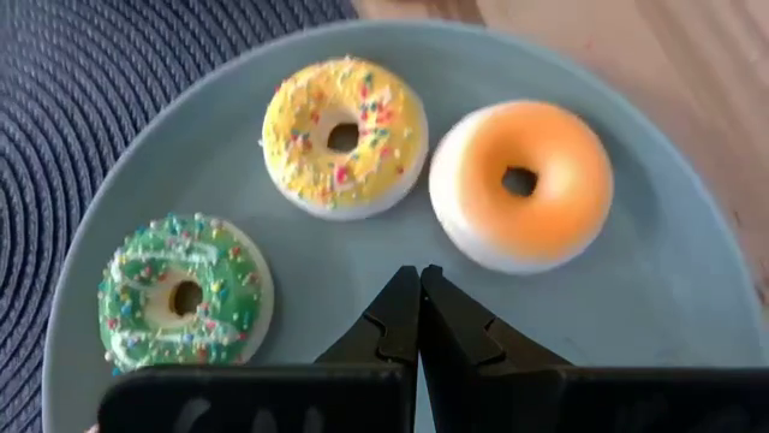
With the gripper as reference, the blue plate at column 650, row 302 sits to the right.
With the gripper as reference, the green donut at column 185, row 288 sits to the left.
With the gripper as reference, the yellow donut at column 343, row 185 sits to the left.
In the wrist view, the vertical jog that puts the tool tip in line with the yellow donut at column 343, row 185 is 0.027 m up.
